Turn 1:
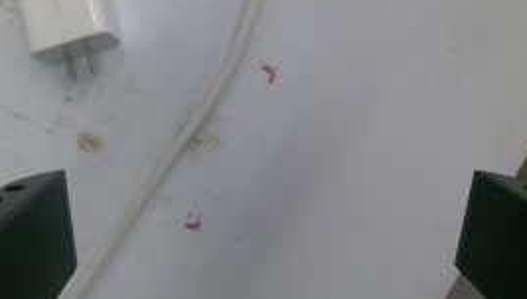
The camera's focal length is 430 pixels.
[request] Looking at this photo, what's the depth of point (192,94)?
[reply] 9.9 in
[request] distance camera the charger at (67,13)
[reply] 8.9 in
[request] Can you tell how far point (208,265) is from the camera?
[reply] 9.7 in
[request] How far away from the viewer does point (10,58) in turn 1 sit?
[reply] 10.0 in
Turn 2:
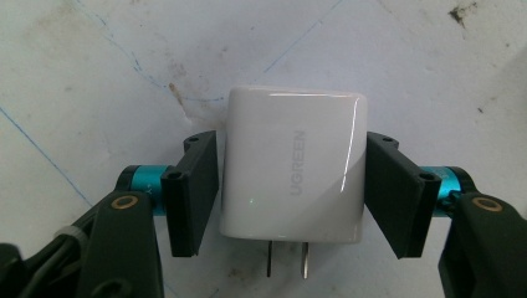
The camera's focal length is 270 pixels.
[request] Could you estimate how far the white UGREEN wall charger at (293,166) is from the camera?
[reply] 3.2 in
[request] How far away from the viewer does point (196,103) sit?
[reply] 4.5 in
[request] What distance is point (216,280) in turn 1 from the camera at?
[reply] 9.6 in
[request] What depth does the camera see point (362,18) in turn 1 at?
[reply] 9.9 in
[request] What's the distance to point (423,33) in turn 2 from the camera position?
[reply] 4.6 in
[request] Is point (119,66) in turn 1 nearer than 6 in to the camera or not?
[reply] no
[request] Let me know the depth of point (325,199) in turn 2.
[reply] 3.2 in
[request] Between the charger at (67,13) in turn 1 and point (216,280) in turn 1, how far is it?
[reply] 6.6 in
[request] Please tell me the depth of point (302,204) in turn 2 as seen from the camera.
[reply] 3.2 in
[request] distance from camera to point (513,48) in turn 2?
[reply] 4.6 in
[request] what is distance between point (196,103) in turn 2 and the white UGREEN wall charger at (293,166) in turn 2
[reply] 2.1 in
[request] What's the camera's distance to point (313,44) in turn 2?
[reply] 4.6 in
